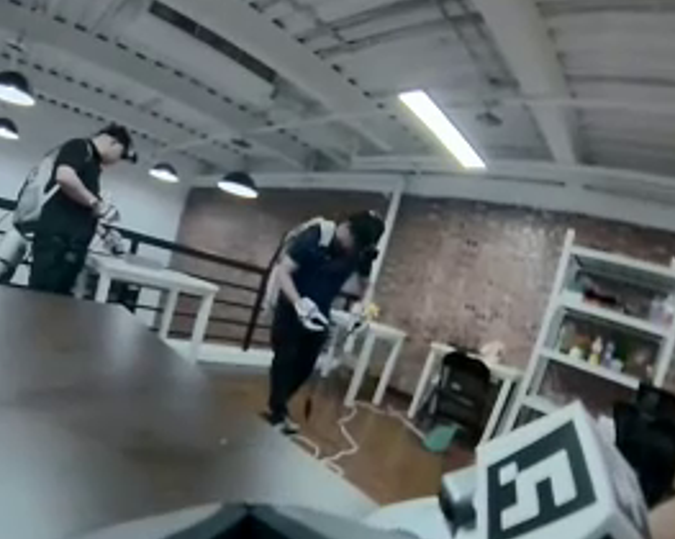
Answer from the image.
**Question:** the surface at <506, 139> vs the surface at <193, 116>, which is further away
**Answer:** My answer is the surface at <193, 116>.

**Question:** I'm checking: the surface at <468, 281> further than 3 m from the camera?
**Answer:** Yes

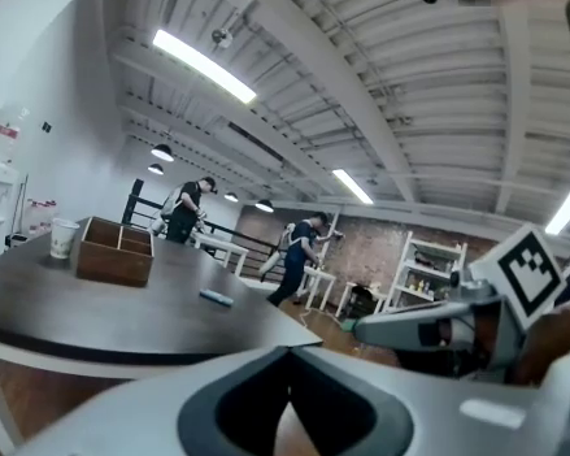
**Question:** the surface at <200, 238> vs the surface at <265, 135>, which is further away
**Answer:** My answer is the surface at <265, 135>.

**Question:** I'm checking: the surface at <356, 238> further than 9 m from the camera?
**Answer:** No

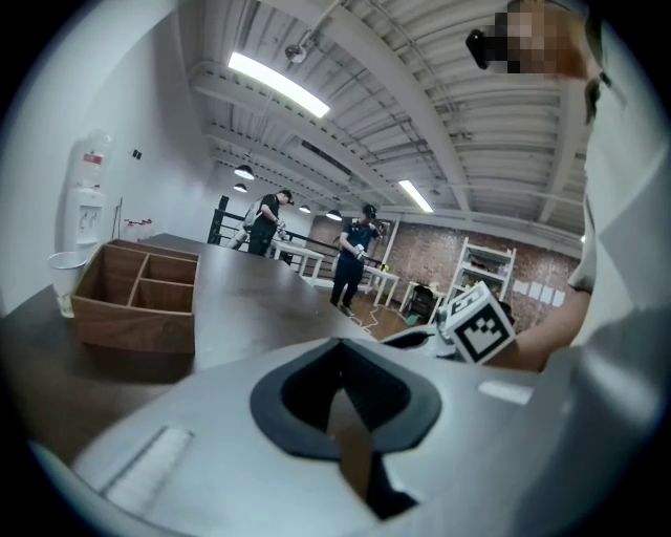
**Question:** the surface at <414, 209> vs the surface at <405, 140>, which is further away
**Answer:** My answer is the surface at <414, 209>.

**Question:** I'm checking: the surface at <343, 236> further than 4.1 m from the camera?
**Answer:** No

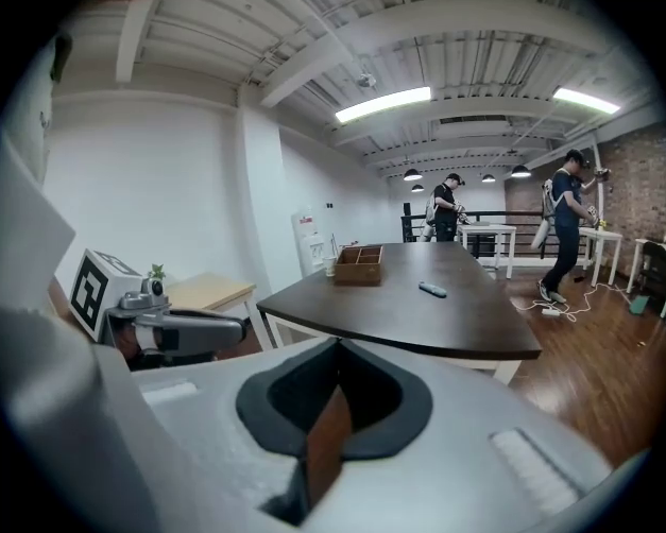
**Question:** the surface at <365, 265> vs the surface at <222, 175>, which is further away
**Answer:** My answer is the surface at <222, 175>.

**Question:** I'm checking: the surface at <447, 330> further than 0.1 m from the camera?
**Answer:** Yes

